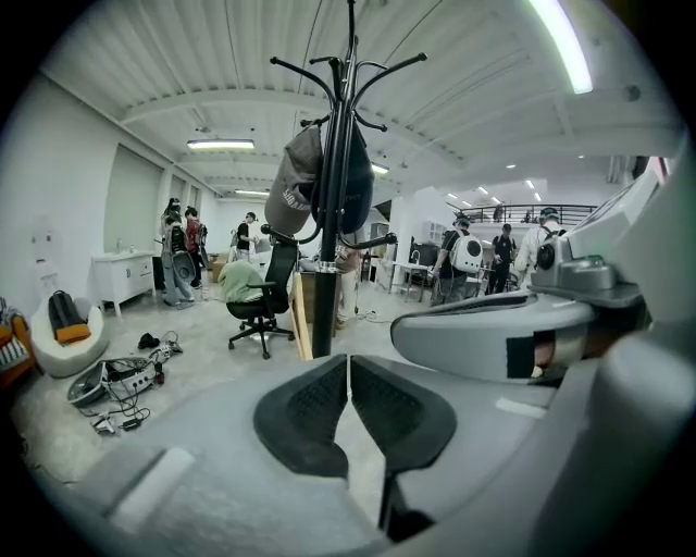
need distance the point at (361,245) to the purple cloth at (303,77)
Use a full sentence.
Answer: I don't see any purple cloth in this image.
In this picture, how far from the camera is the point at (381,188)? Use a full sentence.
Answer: Looking through the camera, the point at (381,188) is about 14.4 feet away.
